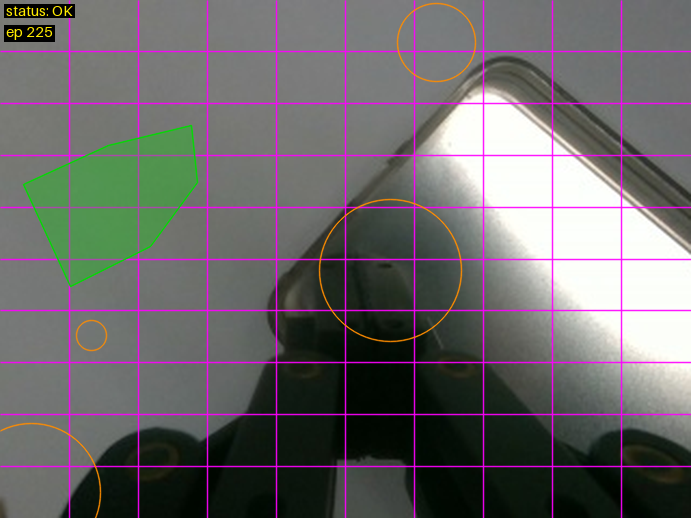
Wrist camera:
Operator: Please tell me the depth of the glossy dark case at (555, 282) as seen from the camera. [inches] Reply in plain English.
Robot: It's roughly 4.4 inches from the lens.
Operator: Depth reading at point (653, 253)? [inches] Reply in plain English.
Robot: The depth is 4.3 inches.
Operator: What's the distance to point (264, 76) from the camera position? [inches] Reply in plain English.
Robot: It's about 4.5 inches away.
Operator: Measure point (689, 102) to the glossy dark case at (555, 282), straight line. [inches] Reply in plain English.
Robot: That's roughly 1.9 inches.
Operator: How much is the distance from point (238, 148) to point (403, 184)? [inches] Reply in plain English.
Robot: 1.7 inches or so.
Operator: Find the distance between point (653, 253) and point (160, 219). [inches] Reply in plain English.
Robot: approx 4.6 inches
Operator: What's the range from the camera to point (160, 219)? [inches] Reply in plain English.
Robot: 4.7 inches.
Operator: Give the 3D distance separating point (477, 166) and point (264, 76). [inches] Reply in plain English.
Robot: Best guess: 2.2 inches.
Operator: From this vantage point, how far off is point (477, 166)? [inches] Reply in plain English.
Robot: It's 4.4 inches away.
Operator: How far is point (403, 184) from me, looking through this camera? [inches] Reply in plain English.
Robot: Maybe 4.5 inches.
